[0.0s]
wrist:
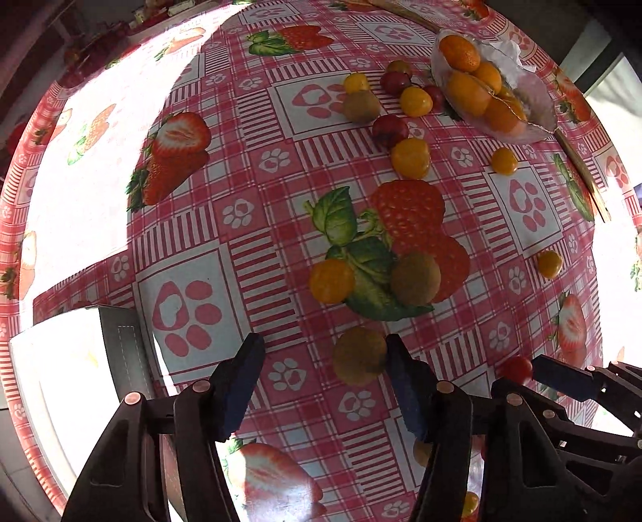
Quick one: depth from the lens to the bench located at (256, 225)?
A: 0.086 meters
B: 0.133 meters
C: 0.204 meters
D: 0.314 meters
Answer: B
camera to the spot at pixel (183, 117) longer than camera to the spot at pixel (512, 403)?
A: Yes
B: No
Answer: A
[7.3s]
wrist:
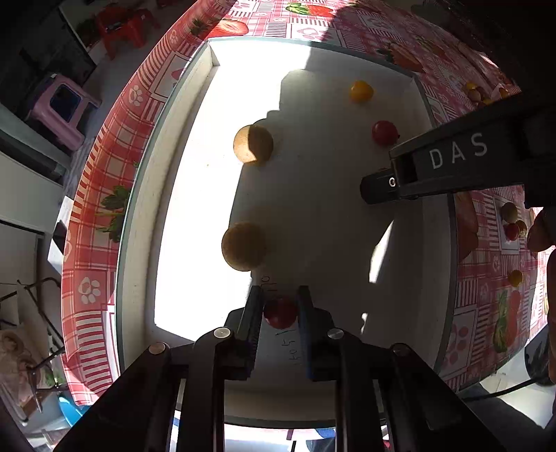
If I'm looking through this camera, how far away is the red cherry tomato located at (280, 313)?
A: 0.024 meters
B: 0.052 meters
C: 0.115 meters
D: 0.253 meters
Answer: C
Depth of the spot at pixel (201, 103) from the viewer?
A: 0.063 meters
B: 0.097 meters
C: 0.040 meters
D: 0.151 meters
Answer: D
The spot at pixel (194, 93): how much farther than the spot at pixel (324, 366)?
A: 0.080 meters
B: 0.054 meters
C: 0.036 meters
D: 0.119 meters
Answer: A
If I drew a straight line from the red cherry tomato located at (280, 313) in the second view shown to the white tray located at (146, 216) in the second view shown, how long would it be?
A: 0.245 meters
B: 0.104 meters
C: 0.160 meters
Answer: B
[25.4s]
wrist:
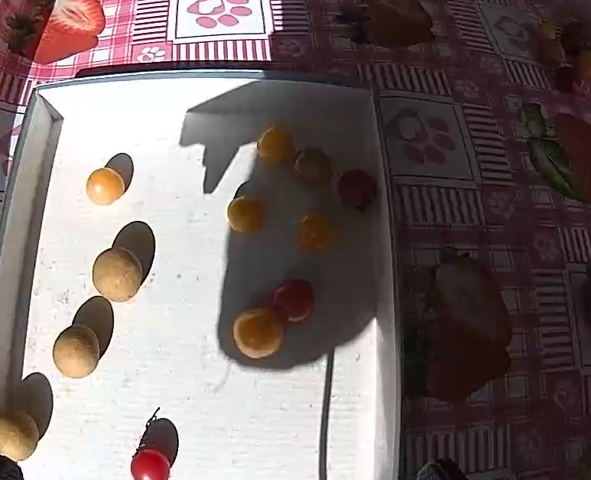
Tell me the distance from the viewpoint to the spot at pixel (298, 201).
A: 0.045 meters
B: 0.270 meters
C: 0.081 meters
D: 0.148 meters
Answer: B
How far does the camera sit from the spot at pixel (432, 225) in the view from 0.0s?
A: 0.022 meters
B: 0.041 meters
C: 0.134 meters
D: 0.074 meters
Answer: C
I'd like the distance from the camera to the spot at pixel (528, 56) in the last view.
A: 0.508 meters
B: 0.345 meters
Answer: B
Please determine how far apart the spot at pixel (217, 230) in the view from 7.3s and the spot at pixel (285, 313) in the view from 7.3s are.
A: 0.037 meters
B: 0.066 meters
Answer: B
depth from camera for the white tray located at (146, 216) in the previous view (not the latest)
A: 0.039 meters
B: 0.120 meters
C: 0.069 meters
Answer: B
